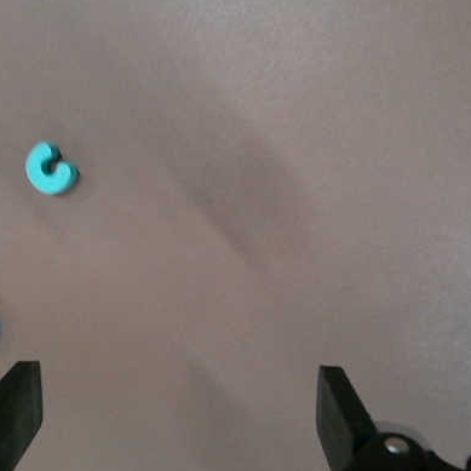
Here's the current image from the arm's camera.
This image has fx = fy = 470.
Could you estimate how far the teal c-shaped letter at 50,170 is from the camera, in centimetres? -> 24.2 cm
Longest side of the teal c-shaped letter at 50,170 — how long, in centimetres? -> 2.8 cm
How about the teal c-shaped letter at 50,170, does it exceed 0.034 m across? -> no
